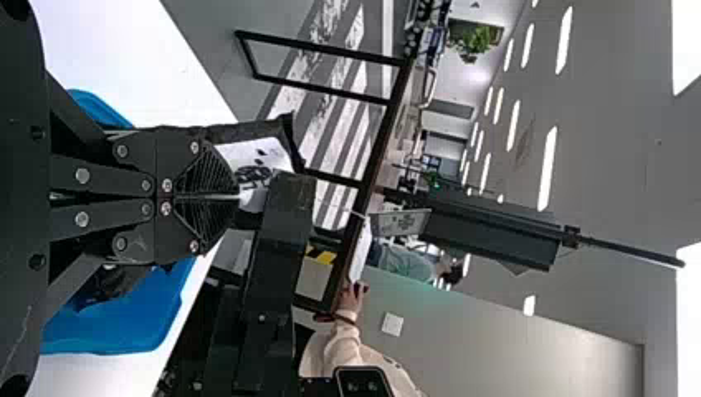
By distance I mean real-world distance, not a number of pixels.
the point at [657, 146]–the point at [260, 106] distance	2.92 metres
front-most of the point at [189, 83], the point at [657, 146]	the point at [189, 83]
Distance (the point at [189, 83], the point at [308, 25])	2.44 metres
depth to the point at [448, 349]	2.30 metres
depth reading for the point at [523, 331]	2.29 metres
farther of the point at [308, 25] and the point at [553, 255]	the point at [308, 25]
